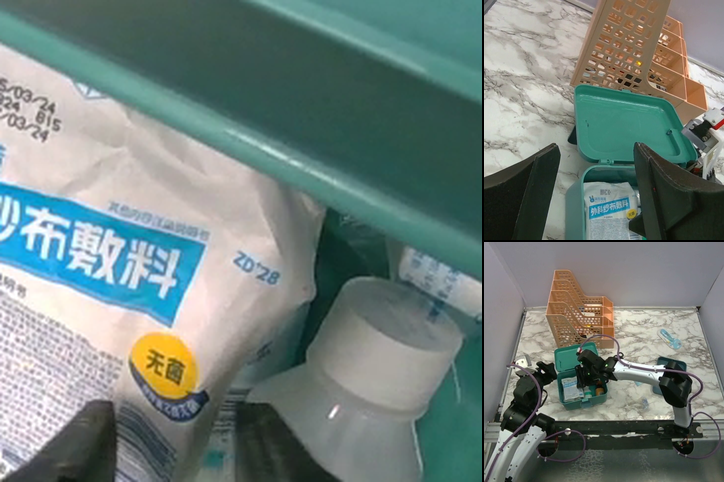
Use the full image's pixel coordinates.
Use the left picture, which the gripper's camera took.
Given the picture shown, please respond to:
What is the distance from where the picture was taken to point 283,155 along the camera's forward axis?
0.221 ft

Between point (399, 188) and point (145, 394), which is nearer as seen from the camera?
point (399, 188)

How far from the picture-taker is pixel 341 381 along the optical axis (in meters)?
0.163

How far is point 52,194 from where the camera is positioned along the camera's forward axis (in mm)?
138

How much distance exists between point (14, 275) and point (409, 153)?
9.7cm

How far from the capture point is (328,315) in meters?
0.172

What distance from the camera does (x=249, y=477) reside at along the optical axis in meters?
0.104

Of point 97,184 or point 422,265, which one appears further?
point 422,265

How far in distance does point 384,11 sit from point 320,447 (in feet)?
0.386

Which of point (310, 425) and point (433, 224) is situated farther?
point (310, 425)

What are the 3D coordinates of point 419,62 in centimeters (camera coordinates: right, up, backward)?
(1.5, 1.5, -6.6)

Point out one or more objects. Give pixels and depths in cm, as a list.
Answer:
- white cap (386, 344): 15.8 cm

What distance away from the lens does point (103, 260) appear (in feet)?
0.451

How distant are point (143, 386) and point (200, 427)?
0.013 meters

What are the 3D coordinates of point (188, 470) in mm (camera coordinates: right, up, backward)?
(-10, -43, -143)

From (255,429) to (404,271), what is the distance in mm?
57

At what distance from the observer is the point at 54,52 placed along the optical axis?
75mm

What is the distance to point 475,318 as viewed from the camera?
0.158 metres
